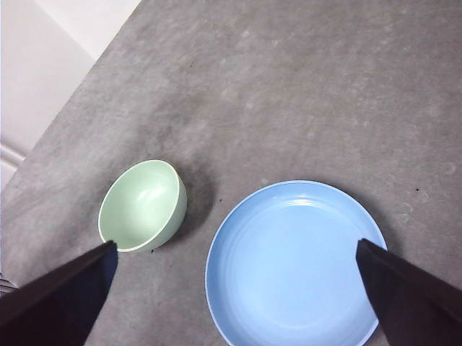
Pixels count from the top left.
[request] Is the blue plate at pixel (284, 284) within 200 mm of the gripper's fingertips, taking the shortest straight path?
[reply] no
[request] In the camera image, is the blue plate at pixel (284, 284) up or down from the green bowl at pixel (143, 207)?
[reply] down
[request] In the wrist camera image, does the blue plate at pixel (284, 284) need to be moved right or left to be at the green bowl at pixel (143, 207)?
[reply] left
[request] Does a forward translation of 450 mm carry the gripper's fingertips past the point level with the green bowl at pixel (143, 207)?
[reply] yes
